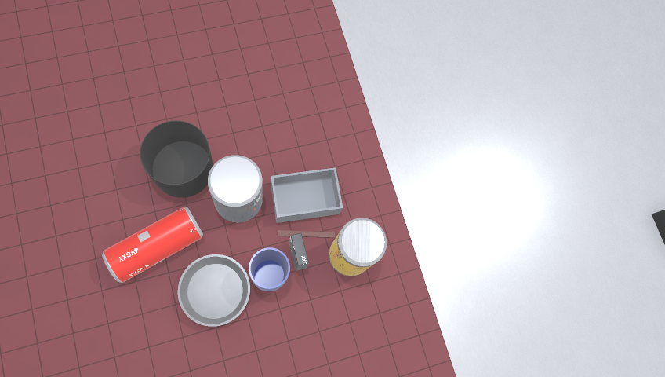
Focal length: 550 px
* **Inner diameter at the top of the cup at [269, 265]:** 51 mm
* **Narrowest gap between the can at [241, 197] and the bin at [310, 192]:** 16 mm
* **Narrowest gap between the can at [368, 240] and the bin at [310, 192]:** 34 mm
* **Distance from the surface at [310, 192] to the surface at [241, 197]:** 153 mm
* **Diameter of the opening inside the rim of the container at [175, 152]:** 94 mm
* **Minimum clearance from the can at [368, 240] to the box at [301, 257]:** 38 mm
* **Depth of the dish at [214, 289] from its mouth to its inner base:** 18 mm
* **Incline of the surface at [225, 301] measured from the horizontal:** 0 degrees
